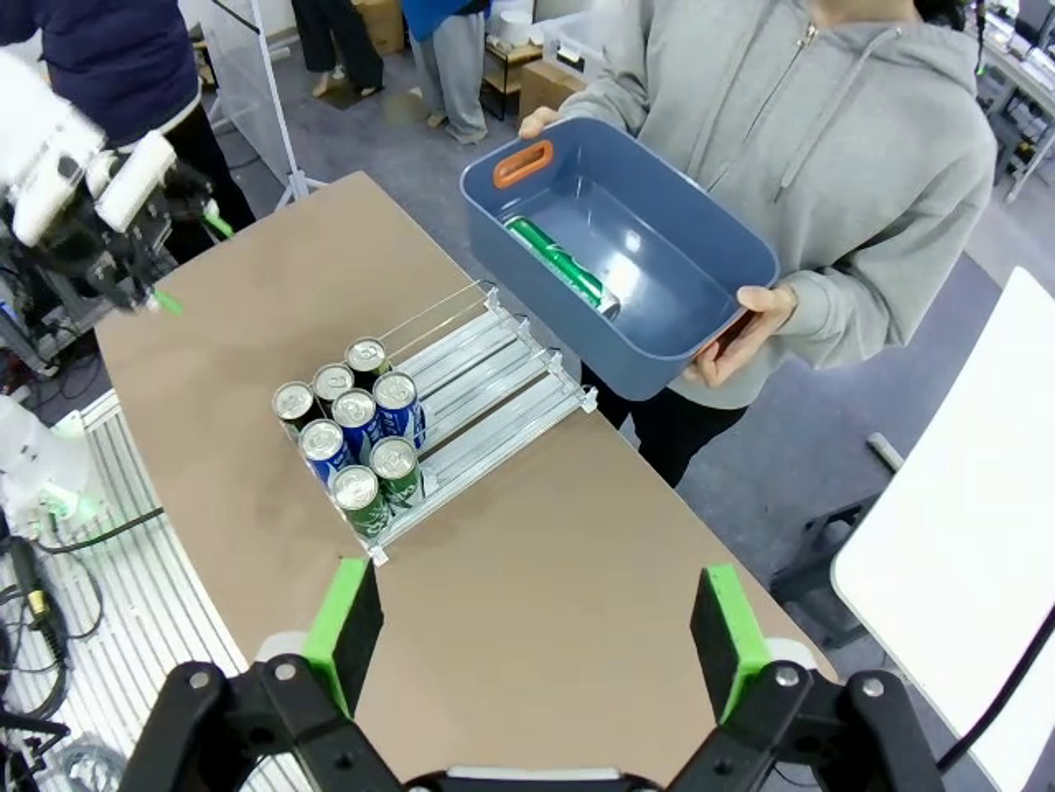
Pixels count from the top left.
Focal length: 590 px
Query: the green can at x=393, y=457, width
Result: 1.8 inches
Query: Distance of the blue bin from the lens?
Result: 26.6 inches
